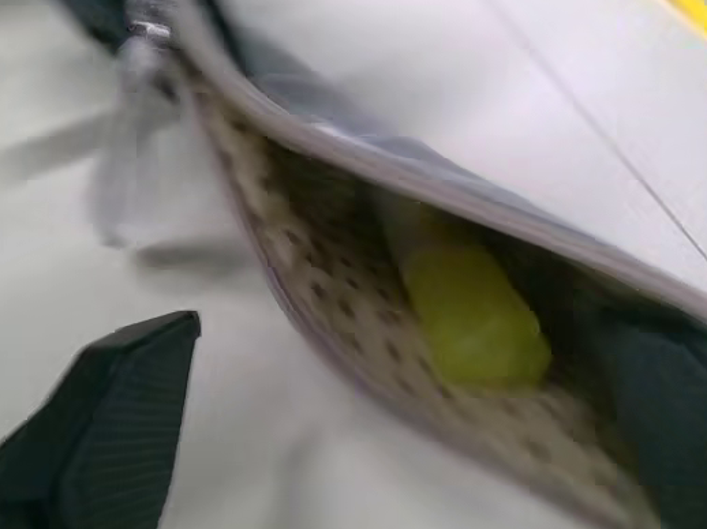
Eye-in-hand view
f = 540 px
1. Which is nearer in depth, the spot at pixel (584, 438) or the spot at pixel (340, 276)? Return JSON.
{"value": "spot at pixel (584, 438)"}
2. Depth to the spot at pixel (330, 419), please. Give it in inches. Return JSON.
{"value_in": 6.3}
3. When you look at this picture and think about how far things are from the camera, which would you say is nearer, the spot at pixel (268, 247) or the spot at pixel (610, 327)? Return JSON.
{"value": "spot at pixel (610, 327)"}
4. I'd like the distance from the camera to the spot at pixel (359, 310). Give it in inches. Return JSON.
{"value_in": 5.4}
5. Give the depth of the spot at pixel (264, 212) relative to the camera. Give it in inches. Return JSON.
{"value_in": 4.8}
